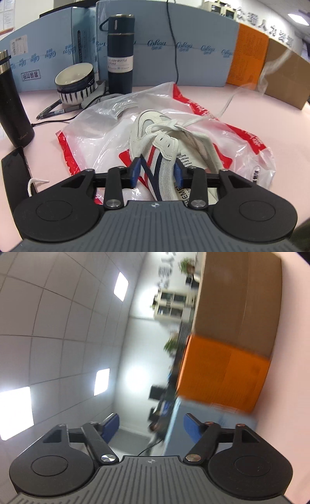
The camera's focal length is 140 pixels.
Question: How much distance separates the camera from the orange box near (250, 56) in meters? Number only.
Answer: 0.489

Question: In this image, which is closer: the striped bowl near (75, 83) or the white sneaker near (155, 132)?
Answer: white sneaker

Question: Checking: how far is the dark flask near (120, 54) from my camera right now in meters? Number only.
Answer: 0.309

Question: Can you see whether point (160, 11) or point (143, 120) is farther from the camera?
Answer: point (160, 11)

Question: Which object, point (142, 80) or point (108, 219), has more distance to the camera?
Answer: point (142, 80)

Question: How far apart, point to point, are the orange box near (250, 56) and the dark flask near (120, 54) in meters? Number only.
Answer: 0.554

Question: distance camera point (156, 187)
Report lengths in meters. Number only.
Answer: 0.152

